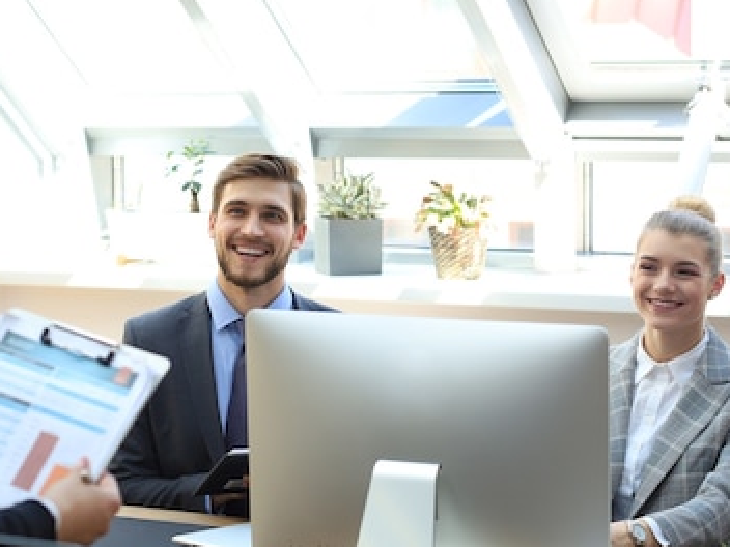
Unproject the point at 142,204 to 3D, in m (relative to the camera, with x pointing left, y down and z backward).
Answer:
(0.73, -0.23, -5.55)

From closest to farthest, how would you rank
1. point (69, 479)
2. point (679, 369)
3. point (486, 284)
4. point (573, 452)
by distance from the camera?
point (69, 479) < point (573, 452) < point (679, 369) < point (486, 284)

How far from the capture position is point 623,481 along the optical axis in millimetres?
3216

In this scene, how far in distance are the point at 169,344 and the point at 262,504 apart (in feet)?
3.22

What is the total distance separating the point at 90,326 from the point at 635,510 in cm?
249

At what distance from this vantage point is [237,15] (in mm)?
4855

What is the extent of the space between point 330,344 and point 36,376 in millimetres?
534

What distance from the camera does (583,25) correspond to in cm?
469

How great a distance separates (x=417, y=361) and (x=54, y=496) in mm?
635

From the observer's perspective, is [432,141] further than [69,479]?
Yes

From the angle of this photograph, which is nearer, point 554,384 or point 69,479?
point 69,479

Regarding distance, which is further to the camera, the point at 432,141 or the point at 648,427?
the point at 432,141

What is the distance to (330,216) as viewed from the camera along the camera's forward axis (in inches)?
190

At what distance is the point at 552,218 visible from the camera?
4786 millimetres

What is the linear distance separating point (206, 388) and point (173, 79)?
88.5 inches

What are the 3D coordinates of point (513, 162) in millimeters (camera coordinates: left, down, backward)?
(-436, -327, -4913)

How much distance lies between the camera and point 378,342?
7.63ft

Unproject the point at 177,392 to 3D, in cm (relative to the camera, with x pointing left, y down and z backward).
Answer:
(37, 24, -333)

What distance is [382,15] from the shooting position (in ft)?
16.3

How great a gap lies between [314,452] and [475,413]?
28 centimetres

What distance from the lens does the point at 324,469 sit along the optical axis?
239 centimetres

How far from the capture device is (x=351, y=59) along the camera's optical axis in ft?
16.8

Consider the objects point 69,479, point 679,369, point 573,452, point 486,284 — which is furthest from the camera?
point 486,284
